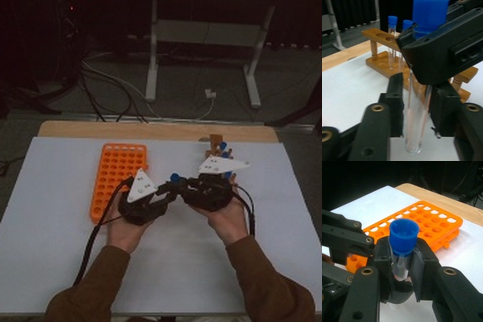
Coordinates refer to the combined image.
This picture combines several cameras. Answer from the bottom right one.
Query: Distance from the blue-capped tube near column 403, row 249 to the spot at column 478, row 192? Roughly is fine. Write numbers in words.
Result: One thousand eight hundred eighty millimetres
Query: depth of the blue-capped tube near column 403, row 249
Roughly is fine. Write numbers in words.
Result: Seventy-two millimetres
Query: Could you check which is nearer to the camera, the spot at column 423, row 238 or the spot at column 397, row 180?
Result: The spot at column 423, row 238
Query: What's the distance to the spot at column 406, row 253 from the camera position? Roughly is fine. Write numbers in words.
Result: Seventy-six millimetres
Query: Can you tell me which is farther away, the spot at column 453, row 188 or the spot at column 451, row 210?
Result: The spot at column 453, row 188
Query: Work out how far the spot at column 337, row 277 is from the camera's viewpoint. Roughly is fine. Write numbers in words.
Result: Ninety-three millimetres
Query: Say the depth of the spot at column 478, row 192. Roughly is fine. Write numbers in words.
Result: One thousand six hundred eighty millimetres
